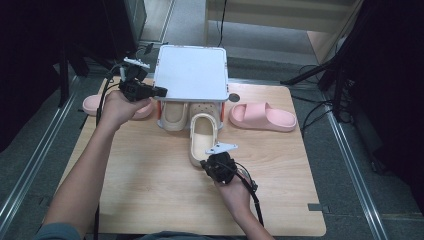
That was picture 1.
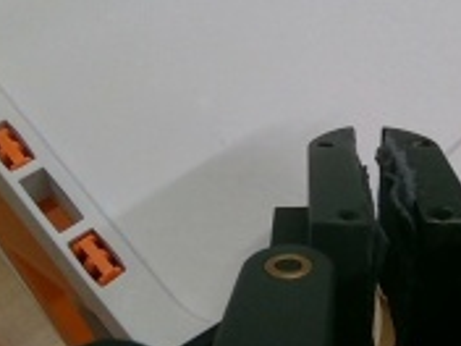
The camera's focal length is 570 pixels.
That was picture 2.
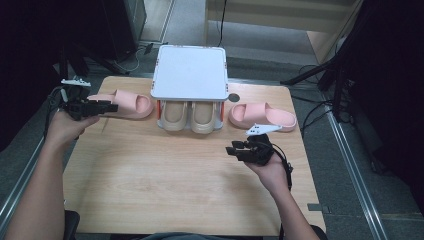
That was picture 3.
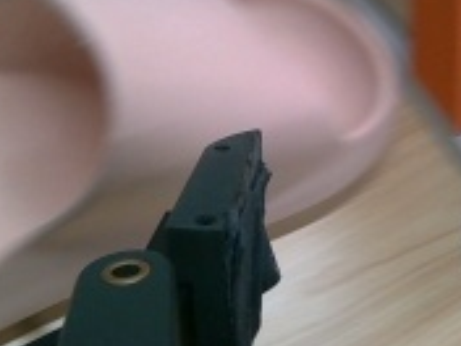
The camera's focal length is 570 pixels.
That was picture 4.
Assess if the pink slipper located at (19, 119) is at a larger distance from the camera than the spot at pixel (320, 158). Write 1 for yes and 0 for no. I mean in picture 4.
1

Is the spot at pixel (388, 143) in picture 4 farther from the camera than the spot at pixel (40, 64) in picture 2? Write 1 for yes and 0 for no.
1

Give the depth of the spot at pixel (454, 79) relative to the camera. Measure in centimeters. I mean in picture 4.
23.2 cm.

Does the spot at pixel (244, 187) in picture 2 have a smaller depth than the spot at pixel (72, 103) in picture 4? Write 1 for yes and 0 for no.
1

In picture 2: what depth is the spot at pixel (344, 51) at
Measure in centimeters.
11.7 cm.

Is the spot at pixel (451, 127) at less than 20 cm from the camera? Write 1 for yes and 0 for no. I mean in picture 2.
1

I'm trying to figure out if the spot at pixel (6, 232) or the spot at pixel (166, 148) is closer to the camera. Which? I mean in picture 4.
The spot at pixel (166, 148).

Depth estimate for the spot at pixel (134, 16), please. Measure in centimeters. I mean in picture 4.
17.5 cm.

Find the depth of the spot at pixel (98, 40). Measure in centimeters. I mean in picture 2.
10.8 cm.

